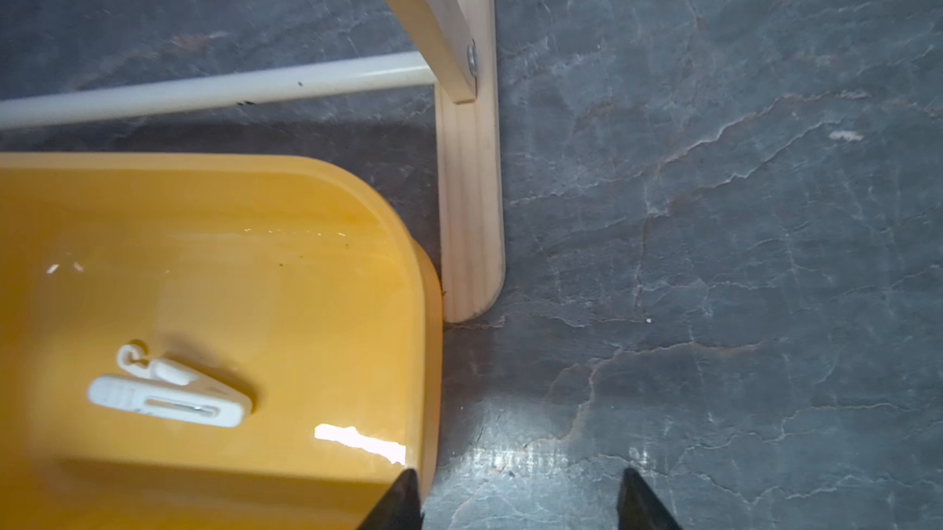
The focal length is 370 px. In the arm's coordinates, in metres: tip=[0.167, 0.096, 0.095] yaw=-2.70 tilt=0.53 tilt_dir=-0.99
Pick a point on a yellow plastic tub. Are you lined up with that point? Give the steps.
Yellow plastic tub: pixel (250, 263)
Spot straight below the gripper: (531, 405)
Gap right in the image: about -0.150 m
Gap up in the image: about 0.066 m
Image right, in the arm's axes = (cos(yaw), sin(yaw)) = (cos(-2.70), sin(-2.70)) = (-0.904, -0.427)
Image up, in the arm's axes = (-sin(yaw), cos(yaw)) = (0.427, -0.904)
Move = gap right * image right + gap up * image up = -0.150 * (-0.904, -0.427) + 0.066 * (0.427, -0.904) = (0.164, 0.004) m
Goal = tip + move = (0.167, 0.096) + (0.164, 0.004) = (0.331, 0.100) m
Length of the move = sqrt(0.164^2 + 0.004^2) = 0.164 m
Lined up (within 0.02 m)? 0.164 >= 0.02, so no
